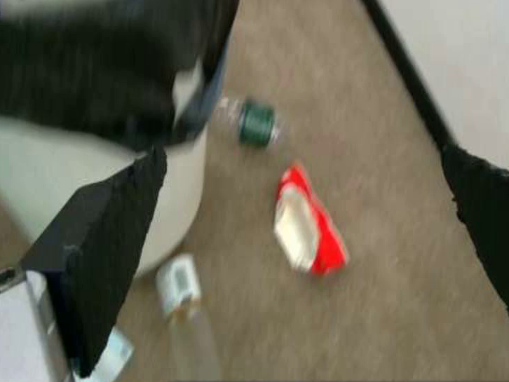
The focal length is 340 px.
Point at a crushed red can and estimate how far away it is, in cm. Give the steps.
Location: (312, 243)
Edge pixels: (277, 236), (326, 211)
Span in the image = √((326 − 277)² + (236 − 211)²) = 55 px
True span ≈ 9.8 cm
Distance = focal length × true span / span in the image = 340 × 9.8 / 55 = 60.6 cm
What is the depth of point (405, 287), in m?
0.66
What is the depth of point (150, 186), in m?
0.11
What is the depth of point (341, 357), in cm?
54.4
